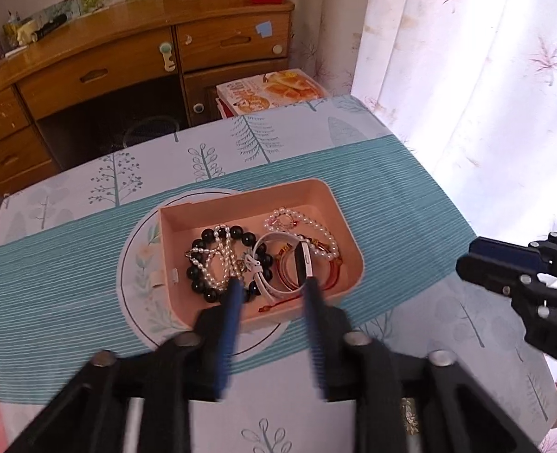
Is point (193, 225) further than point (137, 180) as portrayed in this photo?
No

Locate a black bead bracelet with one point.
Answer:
[200, 282]

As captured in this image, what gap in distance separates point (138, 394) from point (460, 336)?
323 mm

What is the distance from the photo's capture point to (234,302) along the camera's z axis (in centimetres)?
10.3

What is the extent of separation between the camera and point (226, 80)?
77.8cm

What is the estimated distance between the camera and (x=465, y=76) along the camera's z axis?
32.7 centimetres

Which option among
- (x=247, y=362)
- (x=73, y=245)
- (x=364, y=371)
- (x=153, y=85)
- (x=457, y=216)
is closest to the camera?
(x=364, y=371)

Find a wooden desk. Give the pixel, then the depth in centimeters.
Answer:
(119, 55), 57.6 centimeters

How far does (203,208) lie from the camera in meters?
0.291

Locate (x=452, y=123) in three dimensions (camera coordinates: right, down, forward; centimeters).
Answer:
(28.5, -16.2, 37.9)

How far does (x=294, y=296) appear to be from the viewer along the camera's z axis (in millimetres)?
270

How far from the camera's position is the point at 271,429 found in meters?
0.212

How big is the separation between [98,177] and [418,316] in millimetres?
454

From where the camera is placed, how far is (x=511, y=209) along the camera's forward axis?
33.7 centimetres

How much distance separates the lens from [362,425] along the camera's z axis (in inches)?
2.00

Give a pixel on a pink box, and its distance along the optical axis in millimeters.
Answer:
(330, 203), 301 millimeters

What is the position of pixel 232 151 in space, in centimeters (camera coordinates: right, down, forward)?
(-6.5, -10.5, 38.6)

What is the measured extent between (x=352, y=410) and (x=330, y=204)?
21.1cm

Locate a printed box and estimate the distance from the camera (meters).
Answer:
(272, 92), 0.639 meters

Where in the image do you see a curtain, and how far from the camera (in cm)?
[490,31], 25.7 cm

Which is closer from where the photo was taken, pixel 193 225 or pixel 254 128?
pixel 193 225

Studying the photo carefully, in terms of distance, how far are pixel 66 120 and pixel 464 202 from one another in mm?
1157

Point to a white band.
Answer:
(277, 240)
